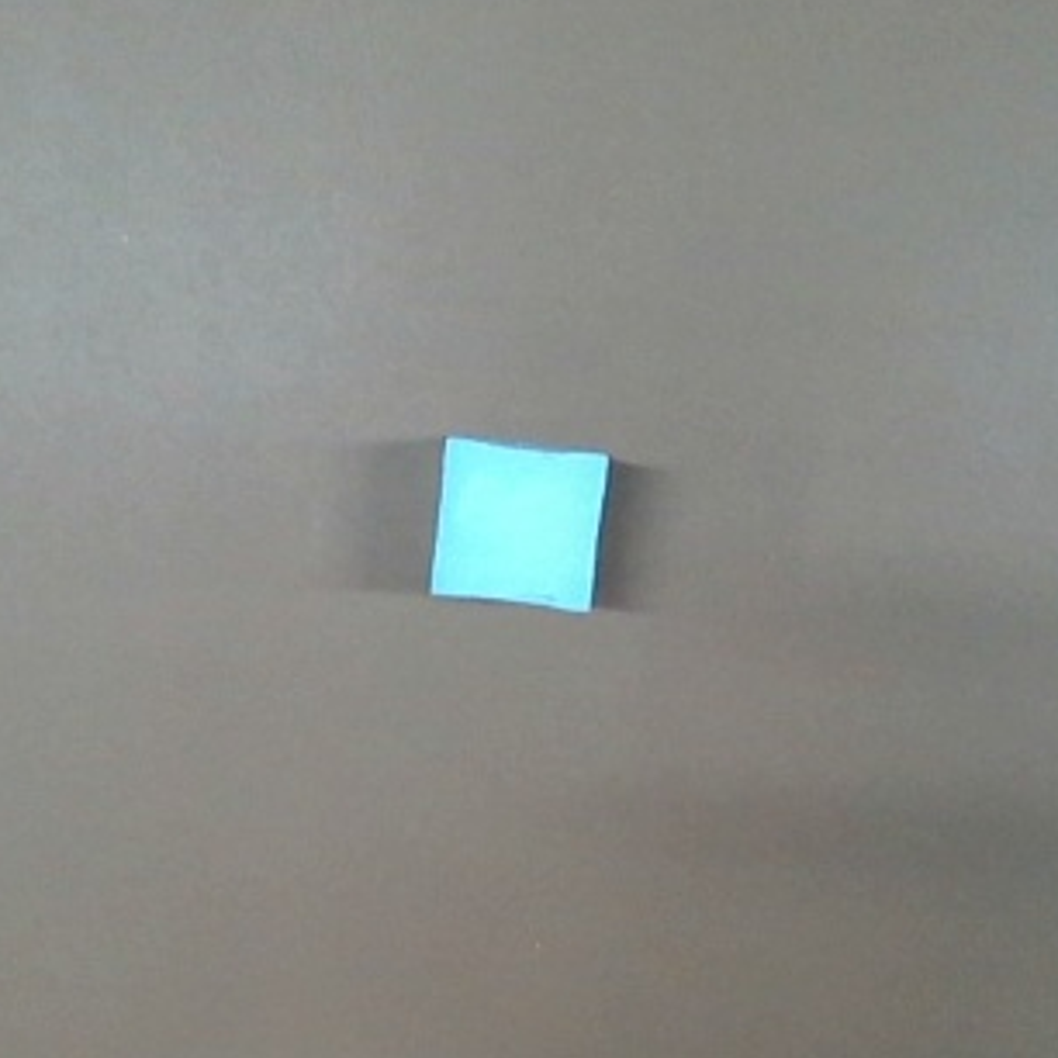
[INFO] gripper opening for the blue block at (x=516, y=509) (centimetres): 6.0
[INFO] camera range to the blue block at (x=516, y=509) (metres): 0.501
